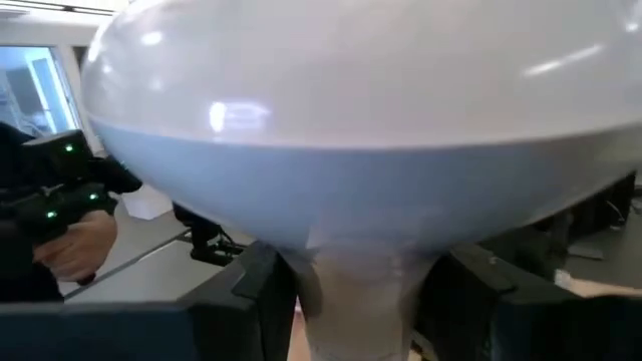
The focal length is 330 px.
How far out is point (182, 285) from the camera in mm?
2221

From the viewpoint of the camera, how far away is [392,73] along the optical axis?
0.051 m

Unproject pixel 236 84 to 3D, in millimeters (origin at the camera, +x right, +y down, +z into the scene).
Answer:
(-14, -16, 55)

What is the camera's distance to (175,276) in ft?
7.687

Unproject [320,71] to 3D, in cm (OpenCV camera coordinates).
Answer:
(0.0, -1.8, 5.2)

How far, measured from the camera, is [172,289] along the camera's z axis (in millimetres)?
2181

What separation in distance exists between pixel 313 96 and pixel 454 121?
2.3 cm

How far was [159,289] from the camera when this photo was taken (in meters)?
2.196

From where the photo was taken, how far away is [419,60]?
0.051 m

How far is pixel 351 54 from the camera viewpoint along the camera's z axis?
0.170ft

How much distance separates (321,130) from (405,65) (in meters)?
0.017

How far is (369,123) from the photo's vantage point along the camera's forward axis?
2.01 inches

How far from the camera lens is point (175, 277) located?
2328 millimetres

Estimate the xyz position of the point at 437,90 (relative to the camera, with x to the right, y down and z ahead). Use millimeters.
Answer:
(19, -14, 51)

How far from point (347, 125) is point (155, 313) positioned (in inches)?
1.46

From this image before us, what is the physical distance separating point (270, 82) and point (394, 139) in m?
0.023
